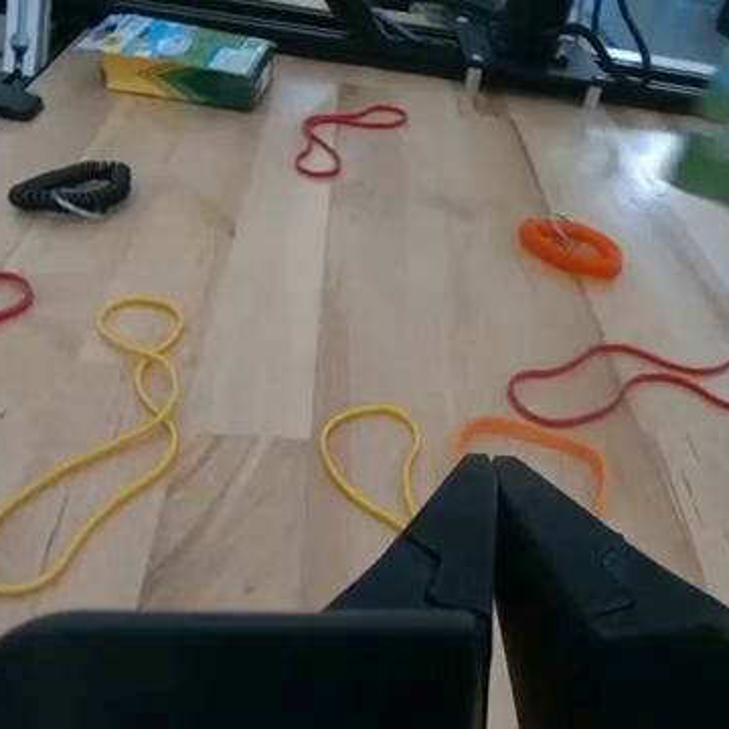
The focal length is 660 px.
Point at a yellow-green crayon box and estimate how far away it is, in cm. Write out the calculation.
Pixel: (181, 61)
Edge pixels: (80, 45), (270, 75)
Span in the image = √((270 − 80)² + (75 − 45)²) = 192 px
Physical span ≈ 12.2 cm
Depth = focal length × physical span / span in the image = 660 × 12.2 / 192 = 41.9 cm
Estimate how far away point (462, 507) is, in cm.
8.3
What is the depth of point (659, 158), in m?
0.513
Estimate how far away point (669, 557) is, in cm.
23.4
